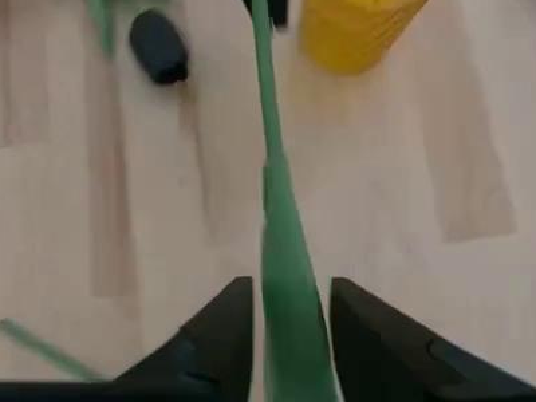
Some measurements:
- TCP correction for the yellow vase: 4.2 cm to the right; 7.8 cm up
